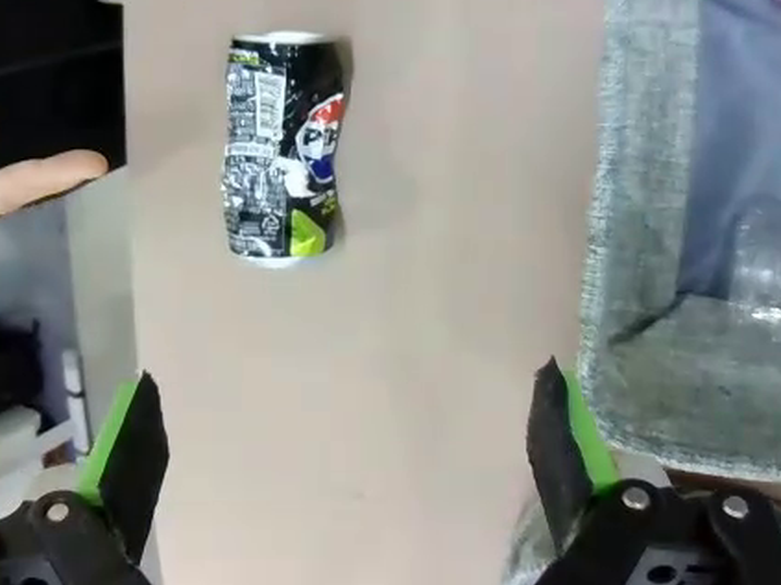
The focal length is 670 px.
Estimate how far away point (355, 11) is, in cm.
31.5
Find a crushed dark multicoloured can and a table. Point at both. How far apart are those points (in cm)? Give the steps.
Crushed dark multicoloured can: at (285, 148), depth ~ 31.1 cm
Table: at (431, 39), depth ~ 30.0 cm
Difference in the image plane ~ 8.4 cm
Depth difference = 31.1 - 30.0 = 1.1 cm
Straight-line distance = sqrt(difference in the image plane**2 + depth difference**2) = sqrt(8.4**2 + 1.1**2) = 8.5 cm
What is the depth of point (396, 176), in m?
0.32
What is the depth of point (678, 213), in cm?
25.2
